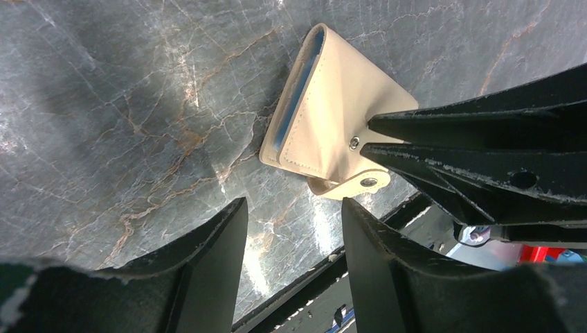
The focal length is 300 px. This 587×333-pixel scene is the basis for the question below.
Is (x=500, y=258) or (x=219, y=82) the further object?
(x=500, y=258)

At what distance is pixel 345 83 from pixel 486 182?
8.3 cm

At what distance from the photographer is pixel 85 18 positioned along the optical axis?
10.3 cm

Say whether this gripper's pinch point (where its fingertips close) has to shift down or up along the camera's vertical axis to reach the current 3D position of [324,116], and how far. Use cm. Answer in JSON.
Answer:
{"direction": "up", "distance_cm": 4.5}

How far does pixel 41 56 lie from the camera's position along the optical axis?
0.100 metres

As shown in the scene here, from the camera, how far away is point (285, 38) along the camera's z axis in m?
0.151

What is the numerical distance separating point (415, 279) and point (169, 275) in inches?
1.94

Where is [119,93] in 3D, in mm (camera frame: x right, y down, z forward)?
(-70, -29, 117)

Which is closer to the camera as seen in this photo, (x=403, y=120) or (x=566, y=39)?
(x=403, y=120)

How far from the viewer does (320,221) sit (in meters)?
0.221

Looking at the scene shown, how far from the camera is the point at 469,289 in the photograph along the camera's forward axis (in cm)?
4.3

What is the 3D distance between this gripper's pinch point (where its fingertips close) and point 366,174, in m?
0.050

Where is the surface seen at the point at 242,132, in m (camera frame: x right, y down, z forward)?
(-0.029, -0.019, 0.156)

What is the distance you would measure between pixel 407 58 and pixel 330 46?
93 mm

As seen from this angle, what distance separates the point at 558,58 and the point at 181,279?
54.0cm

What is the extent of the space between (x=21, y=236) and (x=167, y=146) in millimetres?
63

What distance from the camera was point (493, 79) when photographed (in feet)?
1.010

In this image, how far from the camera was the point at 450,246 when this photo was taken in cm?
39.7

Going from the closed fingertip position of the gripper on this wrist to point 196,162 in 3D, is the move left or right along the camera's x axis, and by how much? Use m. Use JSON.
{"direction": "left", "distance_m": 0.048}

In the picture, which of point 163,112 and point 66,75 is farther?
point 163,112

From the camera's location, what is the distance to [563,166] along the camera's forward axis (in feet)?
0.377

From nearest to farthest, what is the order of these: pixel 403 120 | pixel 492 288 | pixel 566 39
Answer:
pixel 492 288, pixel 403 120, pixel 566 39

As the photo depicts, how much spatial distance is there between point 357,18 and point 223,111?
0.318 ft

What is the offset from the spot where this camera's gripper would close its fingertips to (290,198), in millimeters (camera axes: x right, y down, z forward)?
(-3, 2, 45)

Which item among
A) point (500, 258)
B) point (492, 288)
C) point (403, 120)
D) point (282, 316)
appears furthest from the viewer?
point (500, 258)

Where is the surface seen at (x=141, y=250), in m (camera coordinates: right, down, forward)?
(-0.077, 0.040, 0.146)

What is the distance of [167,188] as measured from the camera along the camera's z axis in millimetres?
143
